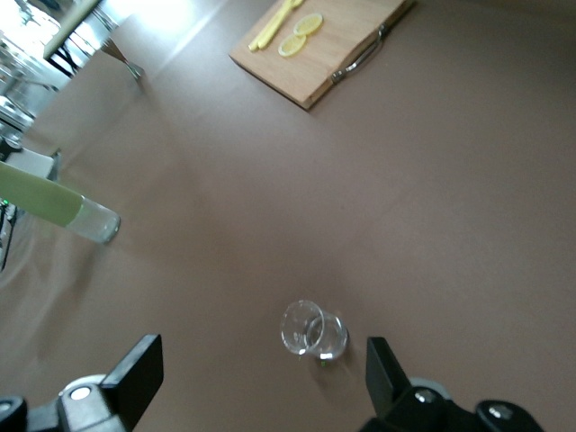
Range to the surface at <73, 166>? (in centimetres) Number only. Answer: 103.1
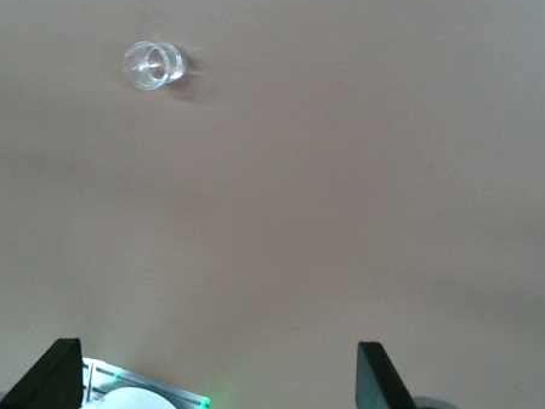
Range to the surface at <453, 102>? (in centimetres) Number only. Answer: 49.6
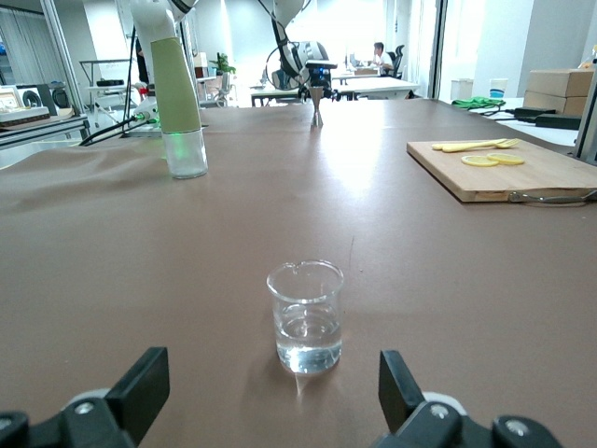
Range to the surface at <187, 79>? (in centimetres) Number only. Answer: 62.4
